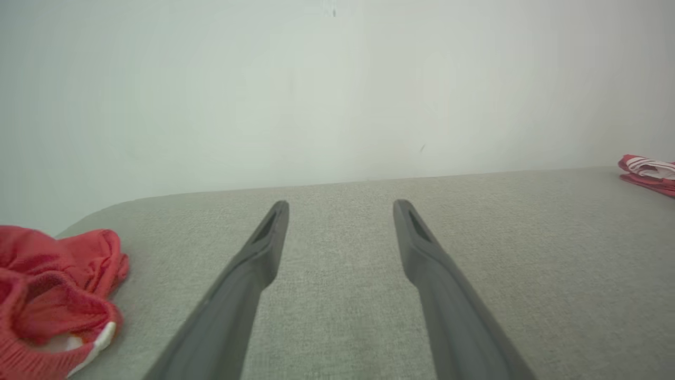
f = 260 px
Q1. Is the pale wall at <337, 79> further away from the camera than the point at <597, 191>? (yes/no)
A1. yes

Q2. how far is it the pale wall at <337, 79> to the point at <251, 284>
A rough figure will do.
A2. 46cm

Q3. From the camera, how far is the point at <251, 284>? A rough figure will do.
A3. 8cm

